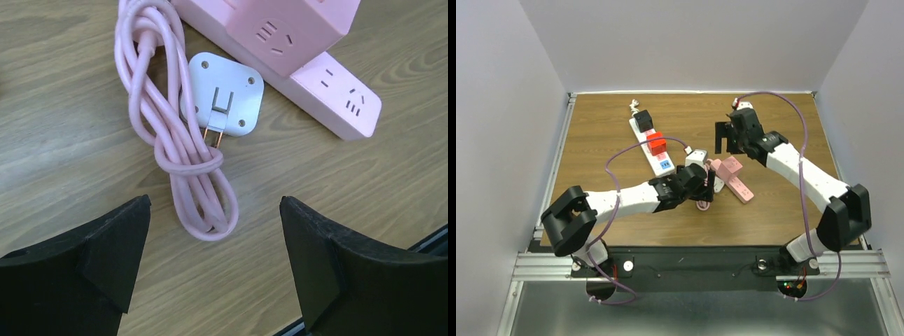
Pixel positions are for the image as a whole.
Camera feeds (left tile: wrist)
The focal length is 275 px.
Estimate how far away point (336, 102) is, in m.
0.23
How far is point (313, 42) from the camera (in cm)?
16.6
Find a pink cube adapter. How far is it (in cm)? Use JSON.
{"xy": [280, 28], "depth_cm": 16.7}
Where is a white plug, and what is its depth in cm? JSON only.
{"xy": [223, 94], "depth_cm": 21.7}
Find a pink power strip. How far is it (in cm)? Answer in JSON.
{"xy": [340, 94], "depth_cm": 23.2}
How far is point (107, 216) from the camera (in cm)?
11.3
